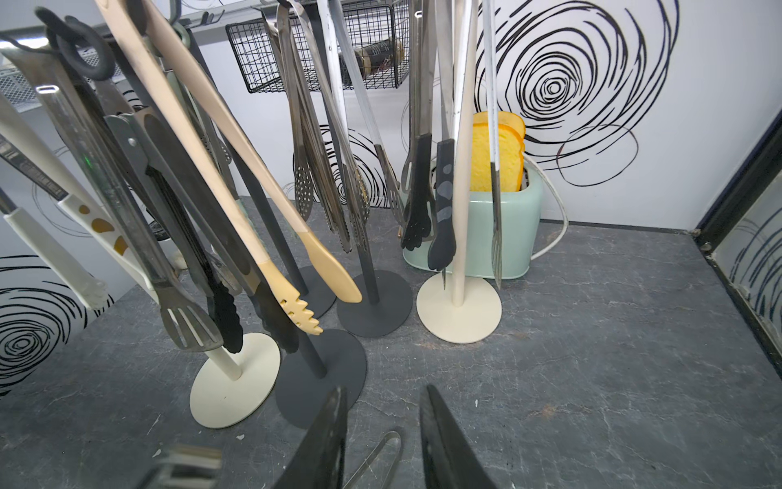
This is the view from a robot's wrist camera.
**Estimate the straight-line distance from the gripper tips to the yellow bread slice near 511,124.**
41.7 centimetres.

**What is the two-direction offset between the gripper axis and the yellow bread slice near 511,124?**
18.5 centimetres right / 5.4 centimetres up.

